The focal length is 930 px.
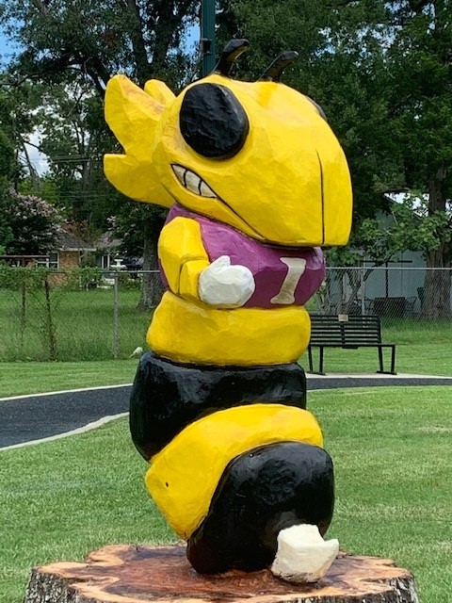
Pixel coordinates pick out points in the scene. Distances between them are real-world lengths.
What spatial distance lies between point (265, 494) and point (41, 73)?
85.6 feet

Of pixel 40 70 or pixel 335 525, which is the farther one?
pixel 40 70

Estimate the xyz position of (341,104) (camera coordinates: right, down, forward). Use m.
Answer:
(2.98, -5.09, 24.14)

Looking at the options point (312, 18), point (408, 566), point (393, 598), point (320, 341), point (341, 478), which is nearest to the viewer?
point (393, 598)

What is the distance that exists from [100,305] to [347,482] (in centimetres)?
1173

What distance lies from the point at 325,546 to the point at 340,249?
2182 cm

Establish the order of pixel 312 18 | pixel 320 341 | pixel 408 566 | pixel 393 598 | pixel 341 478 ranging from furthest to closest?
pixel 312 18 > pixel 320 341 > pixel 341 478 > pixel 408 566 > pixel 393 598

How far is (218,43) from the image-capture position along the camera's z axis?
26.9 m

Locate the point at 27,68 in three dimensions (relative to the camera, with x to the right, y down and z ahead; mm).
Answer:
(-5857, -6887, 27625)

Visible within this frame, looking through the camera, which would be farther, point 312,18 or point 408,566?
point 312,18

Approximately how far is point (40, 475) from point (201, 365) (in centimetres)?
413

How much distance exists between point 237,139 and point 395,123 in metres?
22.9

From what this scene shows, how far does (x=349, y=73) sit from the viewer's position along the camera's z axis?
24.6 metres

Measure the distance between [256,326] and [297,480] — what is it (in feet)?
1.92

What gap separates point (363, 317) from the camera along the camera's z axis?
15.5m

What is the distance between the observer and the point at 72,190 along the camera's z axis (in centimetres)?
5822

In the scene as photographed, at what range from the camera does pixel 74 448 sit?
8.39 metres

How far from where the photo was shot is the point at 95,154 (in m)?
31.0

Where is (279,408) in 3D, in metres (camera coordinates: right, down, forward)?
(0.20, 0.41, 3.57)

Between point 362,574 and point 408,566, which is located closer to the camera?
point 362,574

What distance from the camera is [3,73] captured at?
94.2 feet

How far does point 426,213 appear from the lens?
26.7 meters

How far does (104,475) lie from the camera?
7293 millimetres
